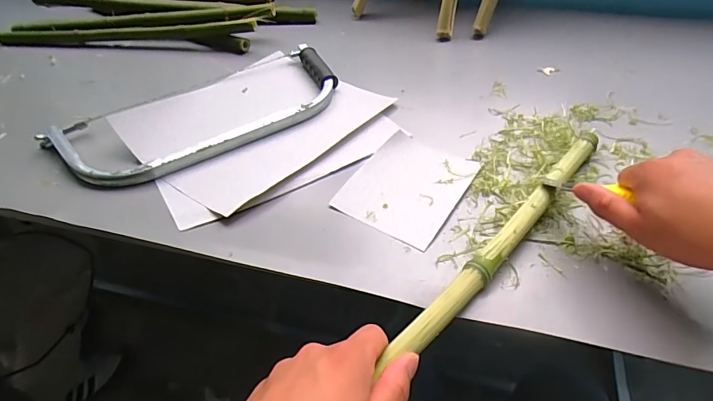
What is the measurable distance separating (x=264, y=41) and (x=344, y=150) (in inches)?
12.05

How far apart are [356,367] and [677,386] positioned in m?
1.300

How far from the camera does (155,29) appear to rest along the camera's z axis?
28.14 inches

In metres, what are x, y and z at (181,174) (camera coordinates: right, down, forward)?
(-0.197, -0.030, 0.473)

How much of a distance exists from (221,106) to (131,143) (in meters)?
0.126

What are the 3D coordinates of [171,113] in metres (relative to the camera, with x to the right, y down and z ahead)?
(-0.233, -0.109, 0.532)

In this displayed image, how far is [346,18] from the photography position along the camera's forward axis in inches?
30.00

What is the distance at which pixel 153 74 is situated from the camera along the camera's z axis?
0.654m

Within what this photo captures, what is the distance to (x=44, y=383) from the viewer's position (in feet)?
2.879

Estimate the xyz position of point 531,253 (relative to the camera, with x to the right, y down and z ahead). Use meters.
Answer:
(0.156, 0.047, 0.374)

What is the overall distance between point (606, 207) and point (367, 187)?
218mm

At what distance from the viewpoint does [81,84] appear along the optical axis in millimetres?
628

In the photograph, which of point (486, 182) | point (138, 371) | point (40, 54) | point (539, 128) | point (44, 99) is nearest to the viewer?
point (486, 182)

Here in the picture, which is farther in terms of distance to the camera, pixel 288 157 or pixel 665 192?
pixel 288 157

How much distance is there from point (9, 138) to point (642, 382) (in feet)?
4.873

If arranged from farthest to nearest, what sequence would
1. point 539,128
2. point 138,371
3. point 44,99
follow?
point 138,371 > point 44,99 > point 539,128

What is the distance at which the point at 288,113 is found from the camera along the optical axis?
52.3 cm

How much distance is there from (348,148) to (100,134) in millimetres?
305

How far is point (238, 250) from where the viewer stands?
1.248ft

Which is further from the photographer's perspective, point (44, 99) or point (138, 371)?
point (138, 371)

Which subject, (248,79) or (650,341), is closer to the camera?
(650,341)

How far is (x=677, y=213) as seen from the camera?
0.286m

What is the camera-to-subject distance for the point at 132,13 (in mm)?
750
